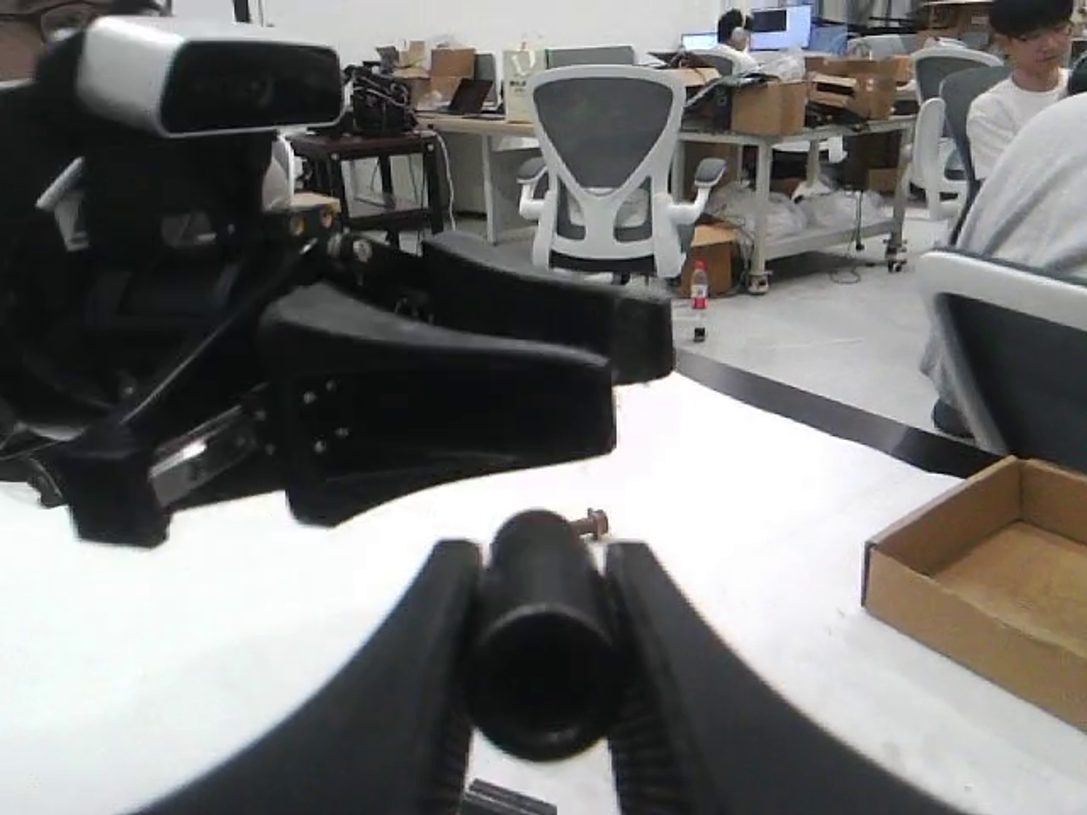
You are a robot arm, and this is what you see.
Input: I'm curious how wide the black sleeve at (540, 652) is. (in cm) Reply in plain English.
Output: The width across the black sleeve at (540, 652) works out to 1.6 centimeters.
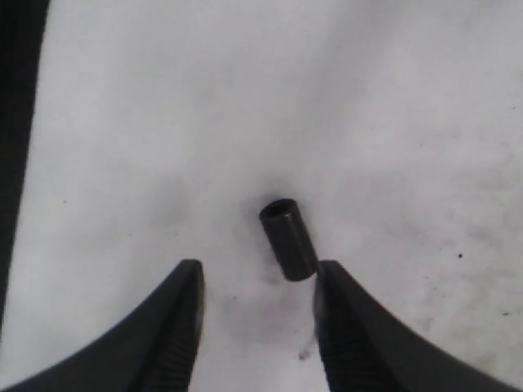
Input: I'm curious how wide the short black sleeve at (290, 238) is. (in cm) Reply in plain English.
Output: The width across the short black sleeve at (290, 238) works out to 1.7 centimeters.
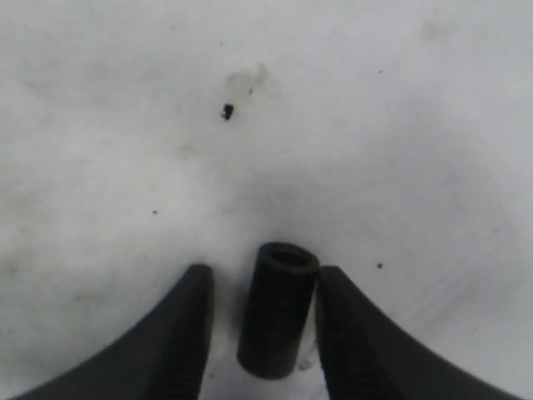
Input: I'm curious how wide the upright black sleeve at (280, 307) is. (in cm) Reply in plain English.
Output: The width across the upright black sleeve at (280, 307) works out to 1.8 centimeters.
